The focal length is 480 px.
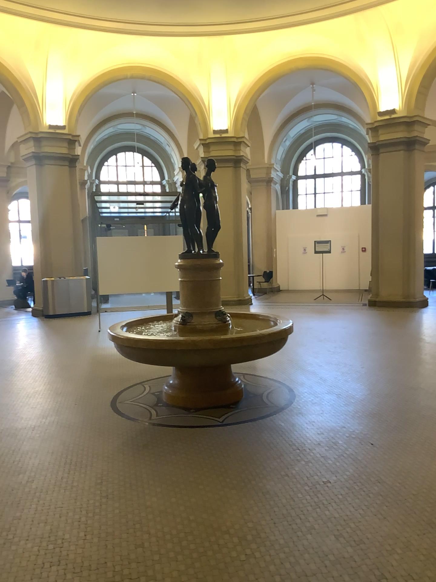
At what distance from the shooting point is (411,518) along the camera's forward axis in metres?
2.75

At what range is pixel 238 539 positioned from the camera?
2602 millimetres

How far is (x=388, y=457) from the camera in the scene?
3.53 m

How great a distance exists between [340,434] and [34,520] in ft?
7.85

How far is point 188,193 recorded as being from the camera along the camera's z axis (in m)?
4.92

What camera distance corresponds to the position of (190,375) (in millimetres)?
4887

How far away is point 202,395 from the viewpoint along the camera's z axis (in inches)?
191

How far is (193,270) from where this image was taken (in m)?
4.95

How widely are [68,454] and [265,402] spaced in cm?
199

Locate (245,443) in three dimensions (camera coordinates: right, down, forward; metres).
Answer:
(0.23, 1.27, 3.87)

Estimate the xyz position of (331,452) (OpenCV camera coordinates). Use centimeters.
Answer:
(87, 127, 364)

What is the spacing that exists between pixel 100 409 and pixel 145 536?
226cm

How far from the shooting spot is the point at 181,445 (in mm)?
3850

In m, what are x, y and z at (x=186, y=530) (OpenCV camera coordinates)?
(-0.17, 1.37, 2.70)

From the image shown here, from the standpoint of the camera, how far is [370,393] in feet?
16.0

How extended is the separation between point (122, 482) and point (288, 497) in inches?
43.9
